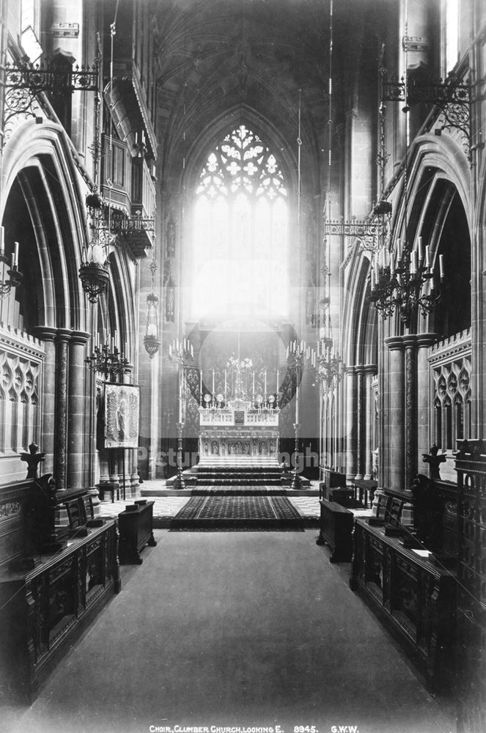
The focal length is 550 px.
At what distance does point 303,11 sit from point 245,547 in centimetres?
1383

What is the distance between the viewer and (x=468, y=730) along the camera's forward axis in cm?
273

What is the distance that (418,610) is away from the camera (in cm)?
366

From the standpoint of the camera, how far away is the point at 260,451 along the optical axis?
50.9ft

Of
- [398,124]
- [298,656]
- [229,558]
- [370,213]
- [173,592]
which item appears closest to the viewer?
[298,656]

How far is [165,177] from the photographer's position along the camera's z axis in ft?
59.0

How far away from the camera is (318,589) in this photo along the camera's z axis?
545 cm

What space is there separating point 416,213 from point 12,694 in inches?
316

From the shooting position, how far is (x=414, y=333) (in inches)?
352

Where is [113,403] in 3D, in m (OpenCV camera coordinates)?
(-2.72, 0.78, 11.64)

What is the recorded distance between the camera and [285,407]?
17.4 m

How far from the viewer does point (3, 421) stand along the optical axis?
7668mm

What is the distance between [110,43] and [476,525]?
432 inches

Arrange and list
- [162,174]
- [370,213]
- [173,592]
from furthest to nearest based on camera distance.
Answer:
1. [162,174]
2. [370,213]
3. [173,592]

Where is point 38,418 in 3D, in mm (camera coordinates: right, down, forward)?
(-3174, 802, 8578)

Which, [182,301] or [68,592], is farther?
[182,301]

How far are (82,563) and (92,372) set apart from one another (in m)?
5.42

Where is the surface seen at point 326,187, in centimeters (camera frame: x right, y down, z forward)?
(262, -561, 1731)

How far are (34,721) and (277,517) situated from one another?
6335 millimetres

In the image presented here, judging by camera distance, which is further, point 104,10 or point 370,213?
point 370,213

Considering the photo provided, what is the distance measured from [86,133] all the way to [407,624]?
8.89 metres

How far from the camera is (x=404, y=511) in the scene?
8.06 m
